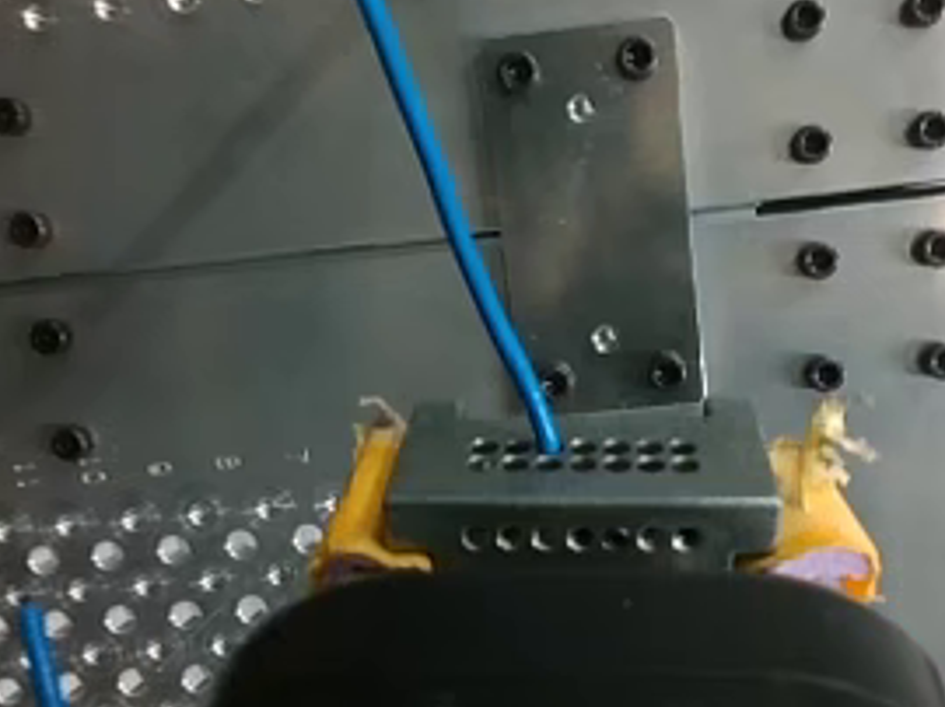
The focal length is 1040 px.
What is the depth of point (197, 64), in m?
0.28
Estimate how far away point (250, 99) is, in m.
0.28
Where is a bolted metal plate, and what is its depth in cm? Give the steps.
Position in the image: (582, 138)
Edge pixels: (575, 30), (609, 406)
Apparent size = √((609 − 575)² + (406 − 30)²) = 378 px
Actual size ≈ 9.8 cm
Distance from the camera = focal length × actual size / apparent size = 1040 × 9.8 / 378 = 27.0 cm
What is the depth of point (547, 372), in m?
0.28
